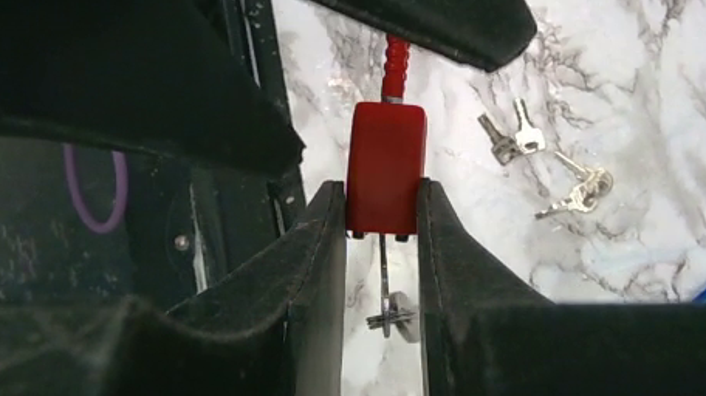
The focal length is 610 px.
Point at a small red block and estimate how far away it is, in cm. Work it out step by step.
Position in the image: (387, 130)
Edges: (380, 232), (391, 104)
Size in the image = √((391 − 380)² + (232 − 104)²) = 128 px
True size ≈ 3.0 cm
Distance = focal length × true size ÷ size in the image = 610 × 3.0 ÷ 128 = 14.3 cm
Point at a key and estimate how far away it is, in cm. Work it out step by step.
Position in the image: (505, 150)
Edges: (490, 119), (510, 161)
Size in the image = √((510 − 490)² + (161 − 119)²) = 47 px
True size ≈ 3.3 cm
Distance = focal length × true size ÷ size in the image = 610 × 3.3 ÷ 47 = 42.8 cm
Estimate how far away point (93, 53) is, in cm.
15.5
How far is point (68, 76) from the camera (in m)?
0.150
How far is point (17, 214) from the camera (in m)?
0.511
